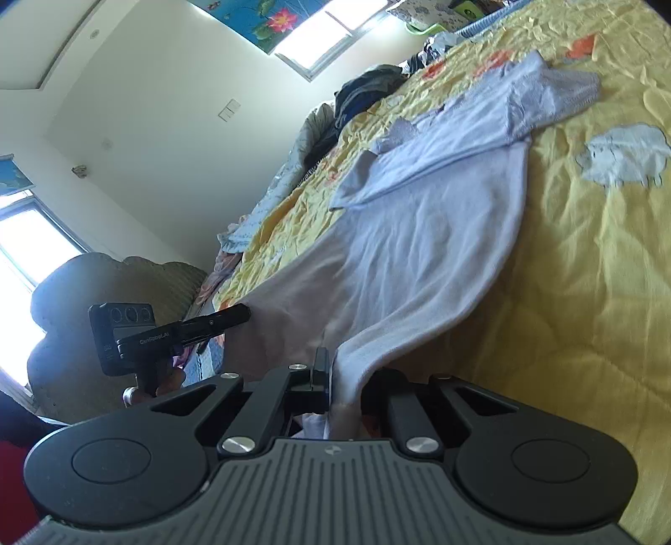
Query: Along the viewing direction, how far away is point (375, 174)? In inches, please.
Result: 17.7
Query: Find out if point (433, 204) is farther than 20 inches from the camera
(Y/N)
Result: N
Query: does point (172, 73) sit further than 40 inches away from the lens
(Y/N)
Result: Y
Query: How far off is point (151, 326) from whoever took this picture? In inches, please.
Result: 13.8
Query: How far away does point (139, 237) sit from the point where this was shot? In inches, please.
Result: 86.7
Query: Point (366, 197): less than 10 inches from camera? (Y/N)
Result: N
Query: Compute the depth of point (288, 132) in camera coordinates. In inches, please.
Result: 87.0
